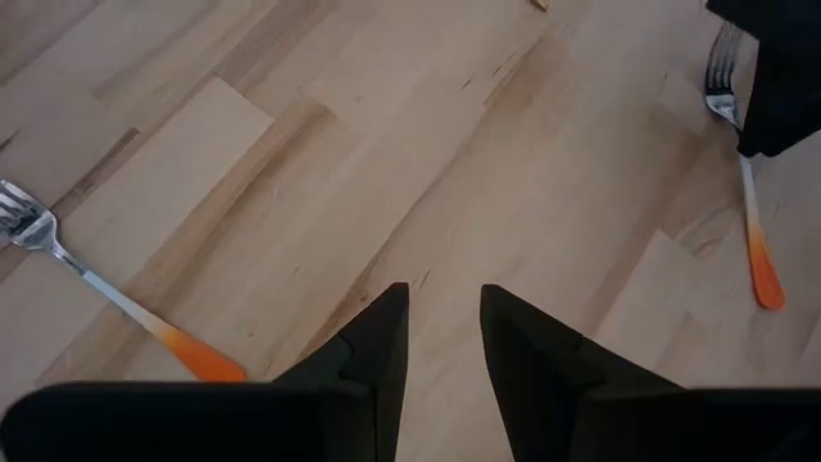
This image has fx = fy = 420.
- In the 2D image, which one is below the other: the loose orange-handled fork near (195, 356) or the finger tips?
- The loose orange-handled fork near (195, 356)
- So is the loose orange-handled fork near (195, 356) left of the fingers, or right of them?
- Left
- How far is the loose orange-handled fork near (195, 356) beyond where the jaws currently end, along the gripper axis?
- Approx. 83 mm
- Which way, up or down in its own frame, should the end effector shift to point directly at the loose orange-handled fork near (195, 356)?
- Down
